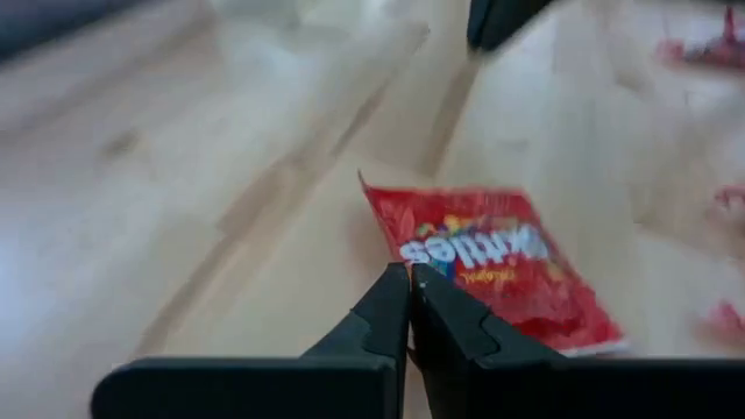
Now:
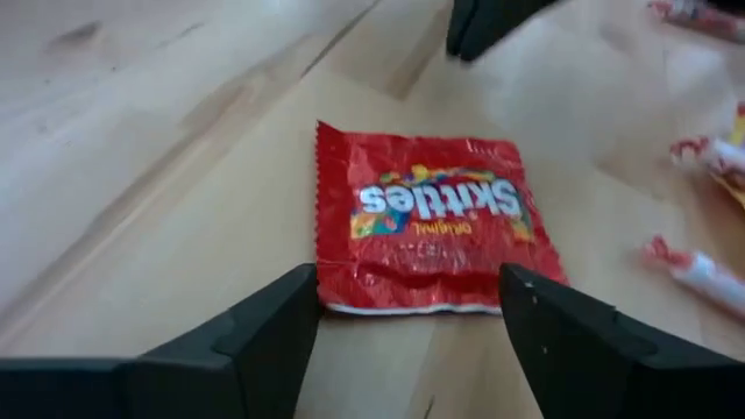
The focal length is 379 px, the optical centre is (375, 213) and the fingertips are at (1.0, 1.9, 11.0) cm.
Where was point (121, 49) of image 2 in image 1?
[160, 154]
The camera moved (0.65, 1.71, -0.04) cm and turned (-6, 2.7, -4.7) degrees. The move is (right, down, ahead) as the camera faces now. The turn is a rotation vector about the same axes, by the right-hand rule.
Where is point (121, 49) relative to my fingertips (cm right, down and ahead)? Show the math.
Match in image 1: (160, 154)
Lens distortion: small
Corrected for the turn = (160, 154) rotated by (6, -2.7, 4.7) degrees = (137, 91)
Disparity in y = 91 - 49 = 42 px
Pixels from centre = 91 - 213 = -122 px
Depth = (focal length × move down - pixels from centre × move ahead) / disparity = (379 × 1.71 - (-122) × (-0.04)) / 42 = (648.09 - 4.88) / 42 = 643.21 / 42 = 15.3 cm
Right of the camera ≈ -10.4 cm
Down from the camera ≈ -6.7 cm
Offset = (right, down, depth) - fingertips = (-10.4, -6.7, 15.3) - (1.0, 1.9, 11.0) = (-11.4, -8.6, 4.3) cm
Would closing now pinch that exact spot? no
